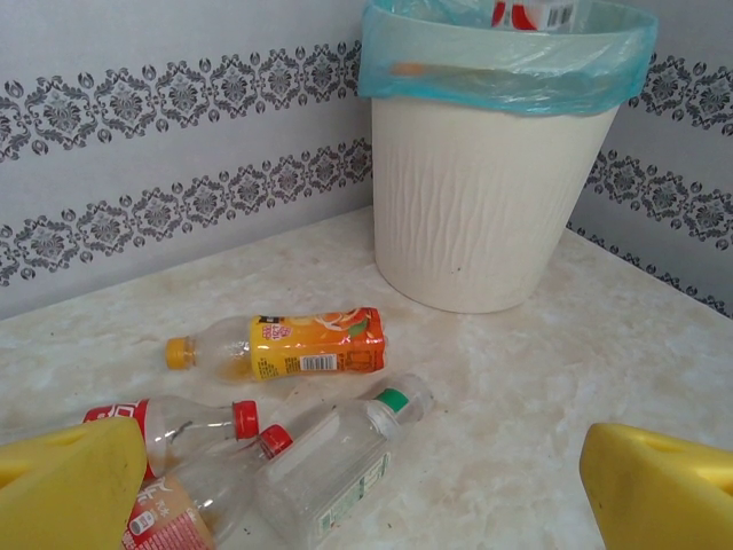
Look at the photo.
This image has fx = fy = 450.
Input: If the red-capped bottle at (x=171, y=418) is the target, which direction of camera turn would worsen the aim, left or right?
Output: Right.
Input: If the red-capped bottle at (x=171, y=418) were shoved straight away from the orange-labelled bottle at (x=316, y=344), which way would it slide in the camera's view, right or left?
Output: Left.
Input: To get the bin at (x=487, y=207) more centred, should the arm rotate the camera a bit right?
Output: Yes.
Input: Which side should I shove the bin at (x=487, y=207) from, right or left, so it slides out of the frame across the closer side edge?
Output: Left.
